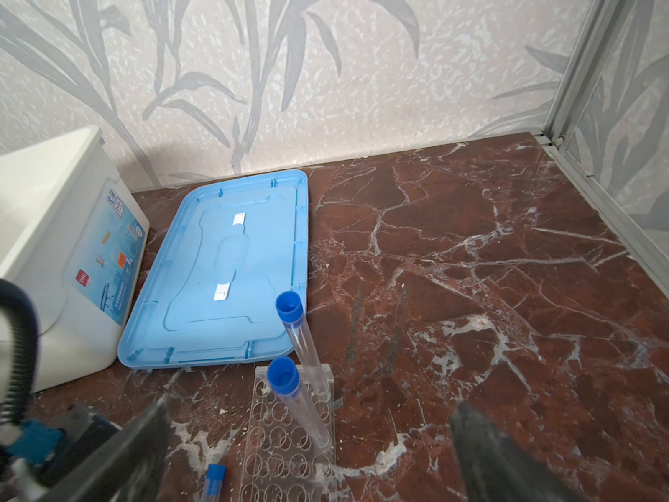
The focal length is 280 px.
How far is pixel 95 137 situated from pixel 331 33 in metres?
0.38

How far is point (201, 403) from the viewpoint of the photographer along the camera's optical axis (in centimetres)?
29.6

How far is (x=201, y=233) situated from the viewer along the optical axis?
463 millimetres

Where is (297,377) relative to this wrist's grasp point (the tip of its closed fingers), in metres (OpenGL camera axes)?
(-0.009, -0.009, -0.049)

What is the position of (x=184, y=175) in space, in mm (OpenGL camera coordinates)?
(-345, 160, -616)

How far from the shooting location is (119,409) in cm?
30.2

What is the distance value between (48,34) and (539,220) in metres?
0.80

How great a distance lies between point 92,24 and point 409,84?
52.6 cm

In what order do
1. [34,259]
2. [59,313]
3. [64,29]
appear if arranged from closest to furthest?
1. [34,259]
2. [59,313]
3. [64,29]

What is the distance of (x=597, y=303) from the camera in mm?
318

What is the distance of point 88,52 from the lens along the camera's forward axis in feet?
1.46

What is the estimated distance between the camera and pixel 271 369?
143 millimetres

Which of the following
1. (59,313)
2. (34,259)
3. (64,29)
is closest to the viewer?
(34,259)

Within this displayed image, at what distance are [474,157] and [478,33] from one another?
170 millimetres

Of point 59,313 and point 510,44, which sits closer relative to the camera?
point 59,313

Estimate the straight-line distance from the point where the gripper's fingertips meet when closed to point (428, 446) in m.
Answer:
0.21

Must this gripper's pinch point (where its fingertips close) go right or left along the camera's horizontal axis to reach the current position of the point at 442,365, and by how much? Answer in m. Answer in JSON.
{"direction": "right", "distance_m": 0.117}

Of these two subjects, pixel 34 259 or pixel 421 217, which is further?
pixel 421 217

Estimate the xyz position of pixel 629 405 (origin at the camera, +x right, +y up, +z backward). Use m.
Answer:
(0.243, -0.120, -0.260)

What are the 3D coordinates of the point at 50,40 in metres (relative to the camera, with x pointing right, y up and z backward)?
(-0.476, 0.332, -0.430)

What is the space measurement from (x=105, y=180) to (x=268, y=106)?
29.5 cm

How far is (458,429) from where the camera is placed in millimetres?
95

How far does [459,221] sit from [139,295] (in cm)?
46.5

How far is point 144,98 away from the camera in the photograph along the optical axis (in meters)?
0.50

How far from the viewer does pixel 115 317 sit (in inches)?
13.55

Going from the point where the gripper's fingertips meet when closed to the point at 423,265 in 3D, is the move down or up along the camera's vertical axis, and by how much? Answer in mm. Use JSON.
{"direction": "up", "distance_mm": 33}

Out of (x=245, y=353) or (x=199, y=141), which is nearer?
(x=245, y=353)
